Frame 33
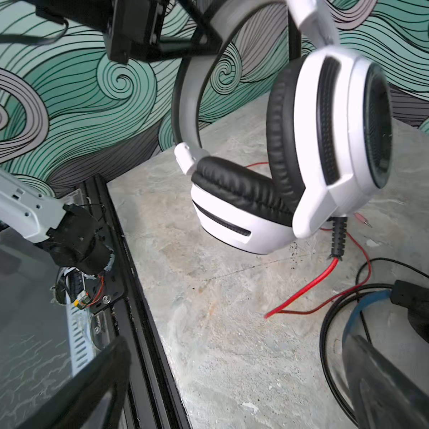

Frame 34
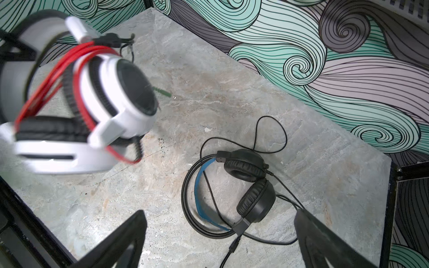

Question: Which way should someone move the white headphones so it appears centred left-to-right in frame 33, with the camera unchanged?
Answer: left

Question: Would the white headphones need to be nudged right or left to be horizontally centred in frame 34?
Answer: right

